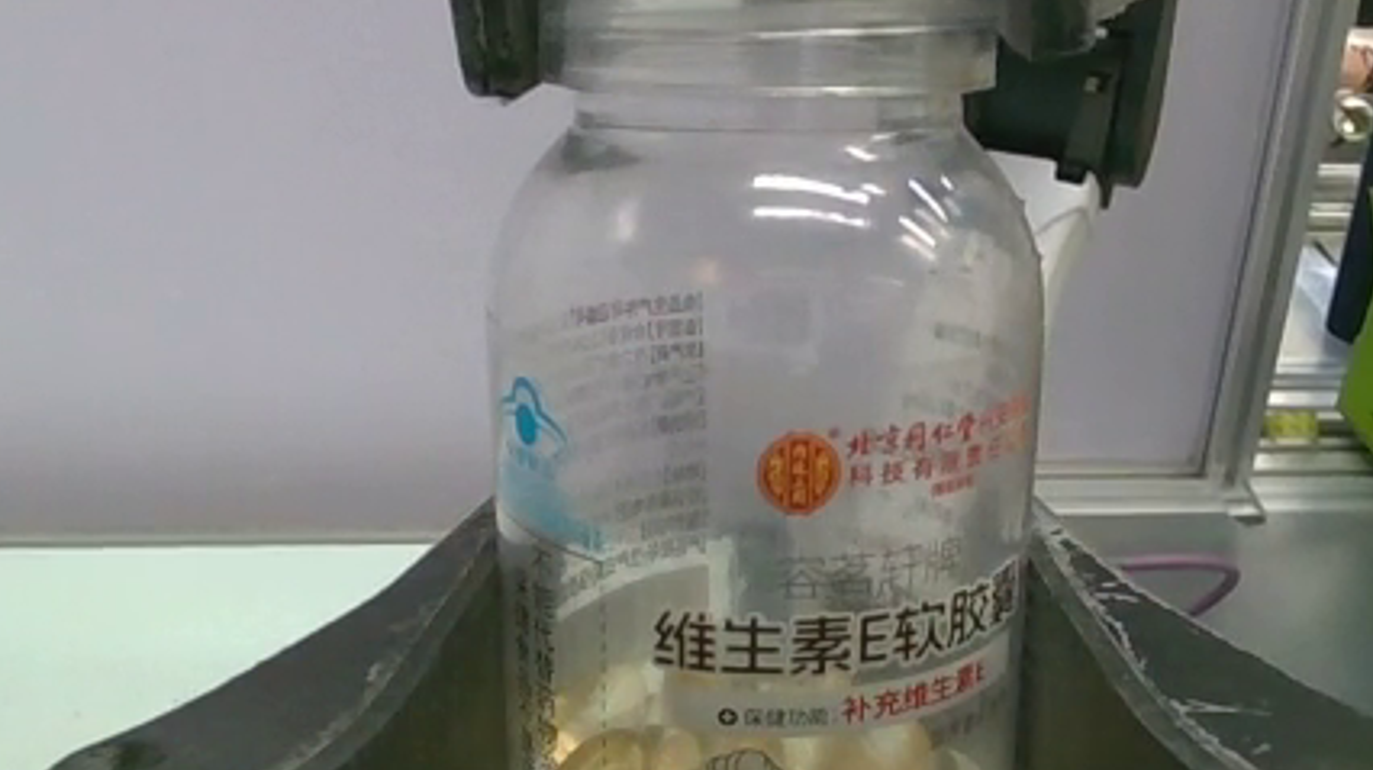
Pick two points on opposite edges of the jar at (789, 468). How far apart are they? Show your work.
Actual size ~ 5.0 cm
Edge pixels: (499, 458), (1030, 477)
Apparent size = sqrt((1030 - 499)**2 + (477 - 458)**2) = 531 px
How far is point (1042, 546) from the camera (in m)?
0.123
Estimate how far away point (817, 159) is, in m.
0.106
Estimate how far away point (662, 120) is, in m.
0.106
